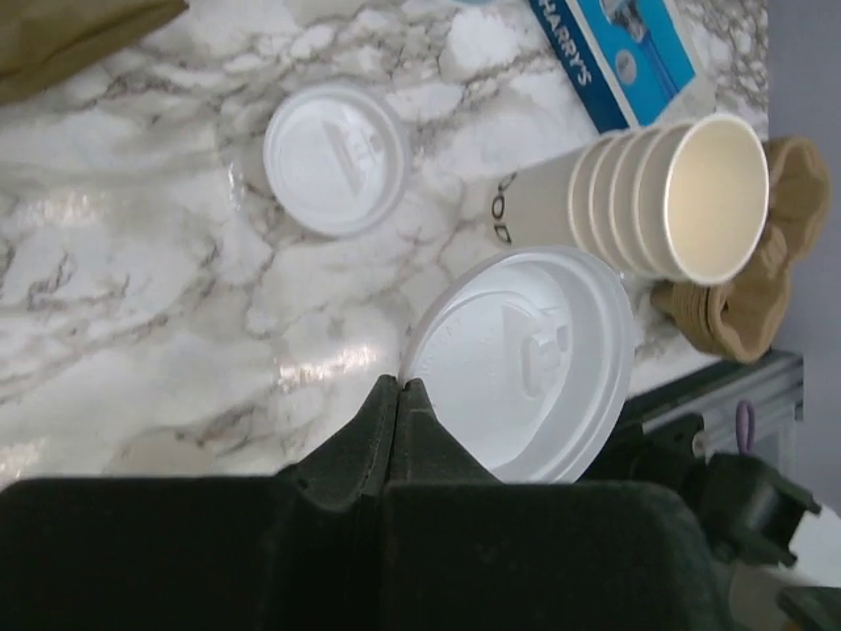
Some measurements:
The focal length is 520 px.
1. Looking at this photo, what's the depth of the white lid at x=337, y=143 in cm? A rough figure will do.
It's roughly 33 cm from the lens.
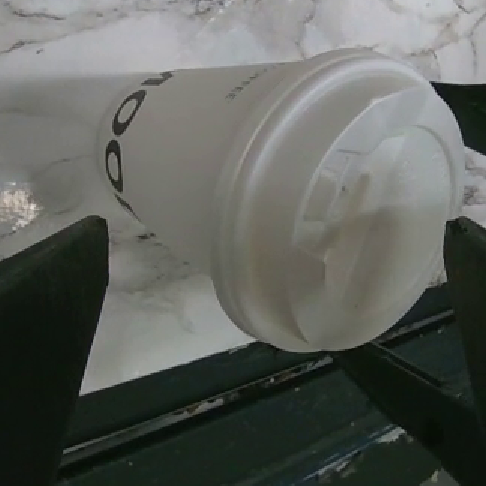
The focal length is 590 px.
2. Looking at this photo, what's the depth of the cup at x=305, y=179 in cm? A rough figure will do.
It's roughly 14 cm from the lens.
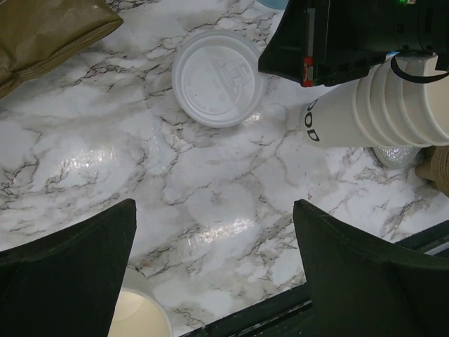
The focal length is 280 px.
3. Looking at this photo, what's the depth of the white lid at x=219, y=84 in cm? A rough figure will do.
It's roughly 27 cm from the lens.
